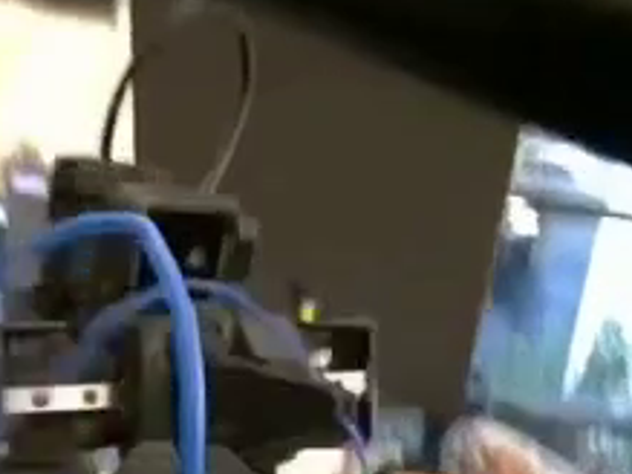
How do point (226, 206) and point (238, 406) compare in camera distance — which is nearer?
point (238, 406)

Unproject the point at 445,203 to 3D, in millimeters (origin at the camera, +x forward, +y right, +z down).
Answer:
(3685, 454, -114)

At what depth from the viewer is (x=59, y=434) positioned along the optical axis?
32.3cm

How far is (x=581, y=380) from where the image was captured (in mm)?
4159

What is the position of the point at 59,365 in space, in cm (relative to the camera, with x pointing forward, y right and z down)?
(32.5, -9.2, 4.6)

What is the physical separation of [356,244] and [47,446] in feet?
10.740

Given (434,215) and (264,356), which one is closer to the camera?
(264,356)

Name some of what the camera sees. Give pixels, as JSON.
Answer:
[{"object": "strand", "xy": [189, 368]}]

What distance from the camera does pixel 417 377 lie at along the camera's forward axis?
12.028ft

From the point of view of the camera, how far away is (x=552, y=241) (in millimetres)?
4086

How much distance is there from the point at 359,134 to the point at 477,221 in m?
0.558

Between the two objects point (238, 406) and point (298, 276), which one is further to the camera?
point (298, 276)

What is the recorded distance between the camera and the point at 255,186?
136.78 inches

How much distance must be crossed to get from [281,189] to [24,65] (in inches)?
40.36

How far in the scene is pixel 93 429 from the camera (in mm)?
324

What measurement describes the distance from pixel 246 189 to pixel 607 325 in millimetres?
1684

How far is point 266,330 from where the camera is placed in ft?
1.208

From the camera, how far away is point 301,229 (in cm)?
352.8
